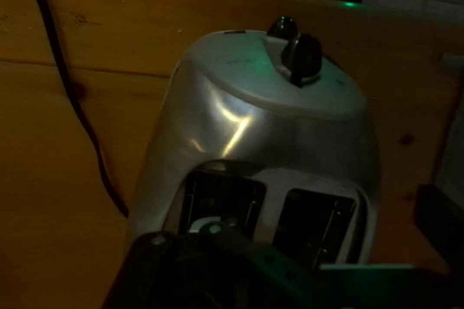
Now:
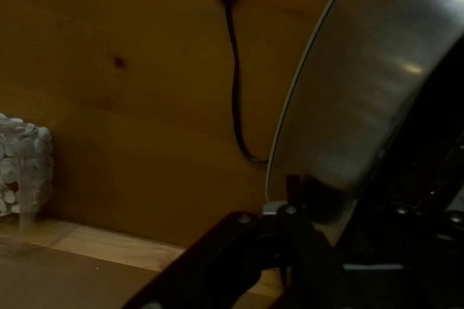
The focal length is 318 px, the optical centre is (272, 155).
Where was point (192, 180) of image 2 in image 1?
[89, 255]
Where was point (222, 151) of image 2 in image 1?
[110, 224]
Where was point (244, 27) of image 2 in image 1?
[96, 114]
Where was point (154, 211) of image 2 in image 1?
[59, 291]
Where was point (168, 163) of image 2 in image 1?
[60, 245]
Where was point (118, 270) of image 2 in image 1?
out of view
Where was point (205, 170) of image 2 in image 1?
[99, 244]
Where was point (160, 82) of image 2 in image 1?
[29, 175]
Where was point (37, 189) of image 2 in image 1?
out of view
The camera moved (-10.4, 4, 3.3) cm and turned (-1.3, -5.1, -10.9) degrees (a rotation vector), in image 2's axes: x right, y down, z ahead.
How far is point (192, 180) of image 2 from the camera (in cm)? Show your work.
Match in image 1: (89, 255)
Lens distortion: small
Without the rotation = (89, 255) rotated by (1.3, 5.1, 10.9) degrees = (112, 211)
Disparity in x = 112 - 192 = -80 px
Pixels from centre = 112 - 272 = -160 px
Depth = (focal length * move right - pixels from centre * move ahead) / disparity = (318 * (-10.4) - (-160) * 3.3) / (-80) = (-3307.2 - (-528)) / (-80) = -2779.2 / (-80) = 34.7 cm
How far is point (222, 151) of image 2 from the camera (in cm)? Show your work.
Match in image 1: (110, 224)
Lens distortion: small
Without the rotation = (110, 224) rotated by (1.3, 5.1, 10.9) degrees = (136, 186)
Disparity in x = 136 - 222 = -86 px
Pixels from centre = 136 - 272 = -136 px
Depth = (focal length * move right - pixels from centre * move ahead) / disparity = (318 * (-10.4) - (-136) * 3.3) / (-86) = (-3307.2 - (-448.8)) / (-86) = -2858.4 / (-86) = 33.2 cm
